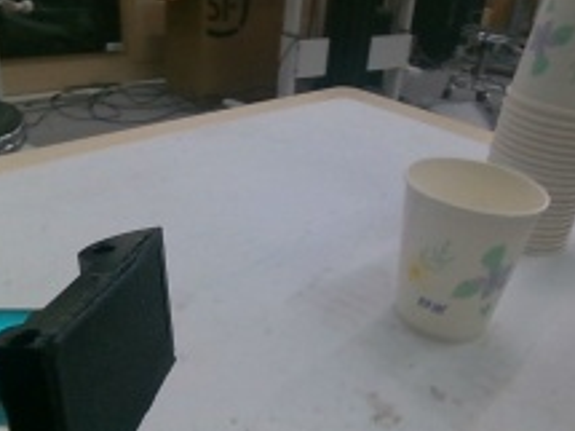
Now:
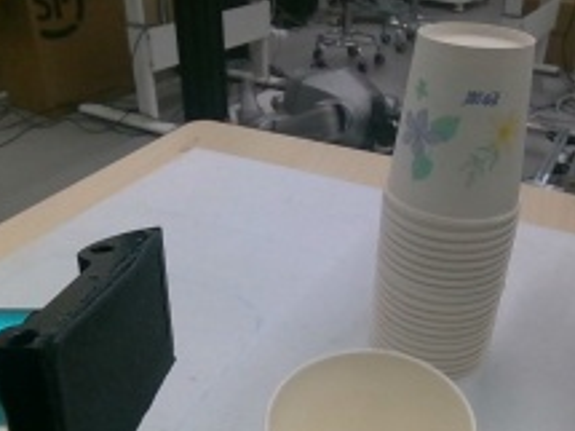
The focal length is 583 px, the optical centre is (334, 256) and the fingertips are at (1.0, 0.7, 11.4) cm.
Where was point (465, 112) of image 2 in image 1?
out of view
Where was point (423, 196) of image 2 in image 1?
[538, 89]
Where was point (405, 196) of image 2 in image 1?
[523, 89]
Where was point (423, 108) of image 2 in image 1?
[549, 20]
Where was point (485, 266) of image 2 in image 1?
out of view
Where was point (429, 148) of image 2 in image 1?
[548, 51]
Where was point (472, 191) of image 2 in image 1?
out of view
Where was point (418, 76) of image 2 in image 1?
out of view
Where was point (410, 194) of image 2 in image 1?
[528, 86]
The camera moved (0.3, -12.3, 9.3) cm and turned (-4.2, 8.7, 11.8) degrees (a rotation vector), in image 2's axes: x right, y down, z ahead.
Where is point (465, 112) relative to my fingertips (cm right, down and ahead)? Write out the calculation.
Same point in image 1: out of view, so can't triangulate
Depth ≈ 25.4 cm
Right of the camera = (x − centre x) × depth / focal length = (465 − 334) × 25.4 / 583 = 5.7 cm
Down from the camera = (y − centre y) × depth / focal length = (112 − 256) × 25.4 / 583 = -6.3 cm
Offset = (right, down, depth) − fingertips = (5.7, -6.3, 25.4) − (1.0, 0.7, 11.4) = (4.7, -7.0, 14.0) cm
Is that point where the fingertips would close? no
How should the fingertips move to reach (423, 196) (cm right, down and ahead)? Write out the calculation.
Same point in image 1: (538, 89)
Lens distortion: small
Without the rotation = (538, 89) rotated by (4.2, -8.7, -11.8) degrees = (406, 20)
Disparity in y = 20 − 196 = -176 px
Pixels from centre = 20 − 256 = -236 px
Depth = (focal length × move down − pixels from centre × move ahead) / disparity = (583 × (-12.3) − (-236) × 9.3) / (-176) = (-7170.9 − (-2194.8)) / (-176) = -4976.1 / (-176) = 28.3 cm
Right of the camera = (x − centre x) × depth / focal length = (423 − 334) × 28.3 / 583 = 4.3 cm
Down from the camera = (y − centre y) × depth / focal length = (196 − 256) × 28.3 / 583 = -2.9 cm
Offset = (right, down, depth) − fingertips = (4.3, -2.9, 28.3) − (1.0, 0.7, 11.4) = (3.3, -3.6, 16.9) cm
Is that point where the fingertips would close? no
